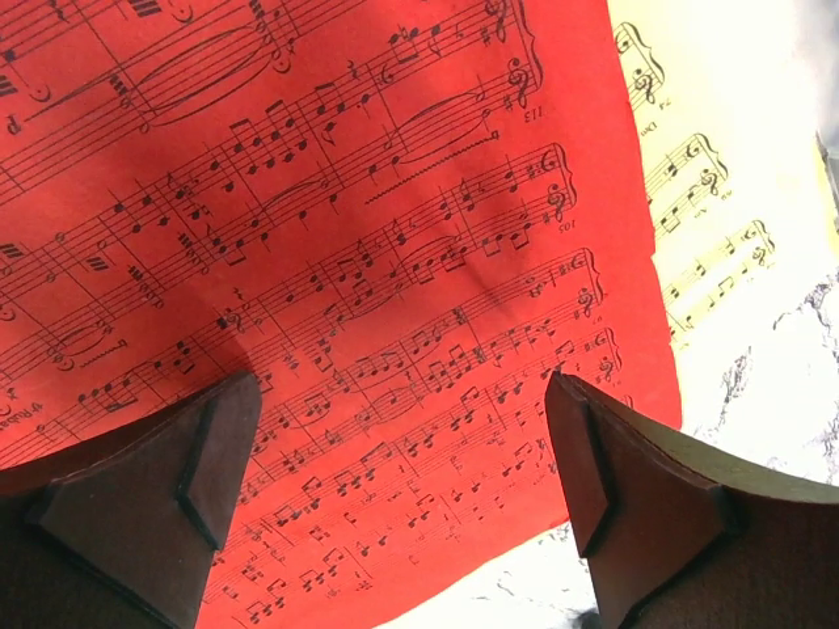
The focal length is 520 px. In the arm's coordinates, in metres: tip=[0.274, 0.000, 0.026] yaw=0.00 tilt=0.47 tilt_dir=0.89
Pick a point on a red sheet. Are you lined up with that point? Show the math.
Red sheet: pixel (329, 261)
Where the gripper would land: (389, 362)
Offset right in the picture ≈ -0.016 m
Offset up in the picture ≈ 0.036 m
Picture right, in the arm's axes = (cos(yaw), sin(yaw)) = (cos(0.00), sin(0.00)) = (1.000, 0.000)
Picture up, in the arm's axes = (-sin(yaw), cos(yaw)) = (0.000, 1.000)
Move = offset right · picture right + offset up · picture up = -0.016 · (1.000, 0.000) + 0.036 · (0.000, 1.000) = (-0.016, 0.036) m
Target = tip + move = (0.274, 0.000) + (-0.016, 0.036) = (0.258, 0.036) m
Distance to move = √((-0.016)² + 0.036²) = 0.039 m
Lined up (within 0.02 m)? 0.039 ≥ 0.02, so no
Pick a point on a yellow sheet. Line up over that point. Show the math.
Yellow sheet: pixel (708, 197)
Where the gripper would land: (389, 362)
Offset right in the picture ≈ 0.106 m
Offset up in the picture ≈ 0.043 m
Picture right, in the arm's axes = (cos(yaw), sin(yaw)) = (cos(0.00), sin(0.00)) = (1.000, 0.000)
Picture up, in the arm's axes = (-sin(yaw), cos(yaw)) = (0.000, 1.000)
Move = offset right · picture right + offset up · picture up = 0.106 · (1.000, 0.000) + 0.043 · (0.000, 1.000) = (0.106, 0.043) m
Target = tip + move = (0.274, 0.000) + (0.106, 0.043) = (0.380, 0.043) m
Distance to move = √(0.106² + 0.043²) = 0.114 m
Lined up before moving (within 0.02 m)? 0.114 ≥ 0.02, so no
